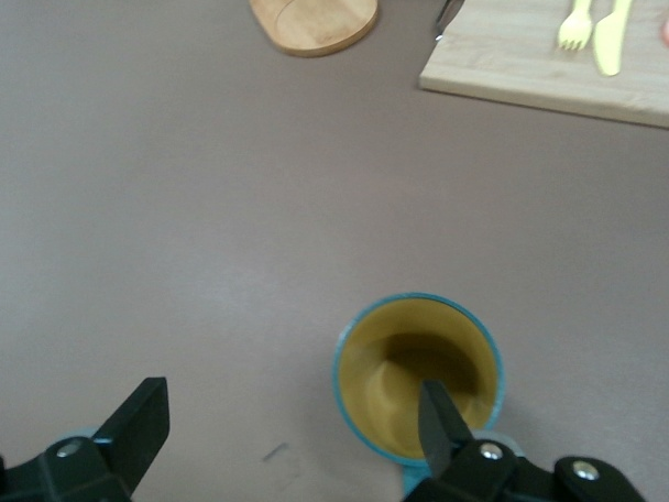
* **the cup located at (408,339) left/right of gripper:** right
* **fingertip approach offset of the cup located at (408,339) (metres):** 0.120
